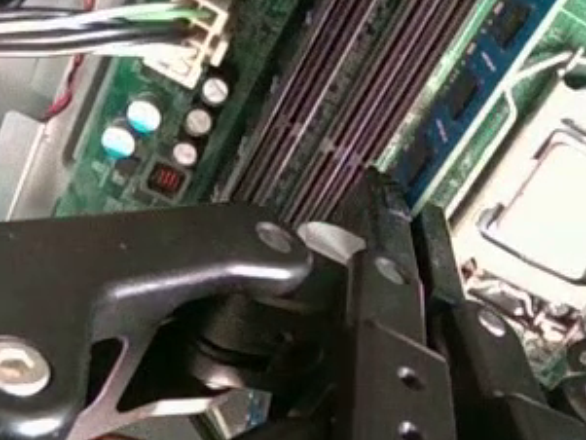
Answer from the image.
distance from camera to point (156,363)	11 cm
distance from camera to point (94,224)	10 cm
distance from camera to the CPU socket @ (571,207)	20 cm
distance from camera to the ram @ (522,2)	16 cm
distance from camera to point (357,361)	9 cm
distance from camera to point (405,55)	18 cm
